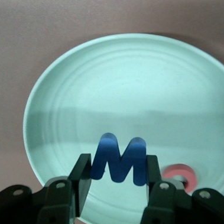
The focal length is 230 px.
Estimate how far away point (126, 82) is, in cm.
19.4
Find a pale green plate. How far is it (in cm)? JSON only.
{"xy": [143, 61], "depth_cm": 18.5}
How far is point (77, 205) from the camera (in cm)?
12.4
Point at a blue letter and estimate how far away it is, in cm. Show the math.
Pixel: (119, 158)
Opposite edges: (95, 155), (147, 162)
Size in the image = √((147 − 95)² + (162 − 155)²) = 52 px
Actual size ≈ 3.3 cm
Depth = focal length × actual size ÷ size in the image = 230 × 3.3 ÷ 52 = 14.6 cm
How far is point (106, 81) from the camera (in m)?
0.196
